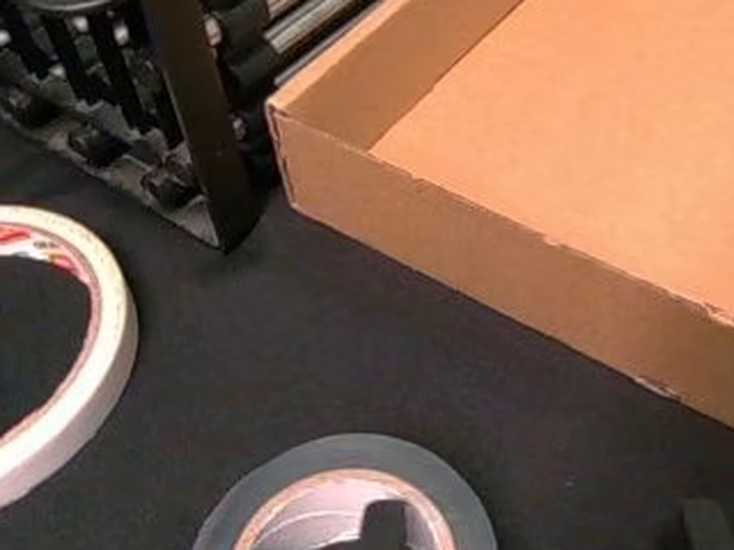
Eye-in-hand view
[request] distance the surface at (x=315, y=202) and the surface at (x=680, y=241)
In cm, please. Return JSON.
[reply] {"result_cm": 10.4}
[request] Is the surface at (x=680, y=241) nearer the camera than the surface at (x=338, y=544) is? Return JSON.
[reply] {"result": false}
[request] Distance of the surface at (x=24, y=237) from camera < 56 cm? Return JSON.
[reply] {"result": true}
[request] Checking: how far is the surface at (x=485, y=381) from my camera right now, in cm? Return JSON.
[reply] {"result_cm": 22.6}
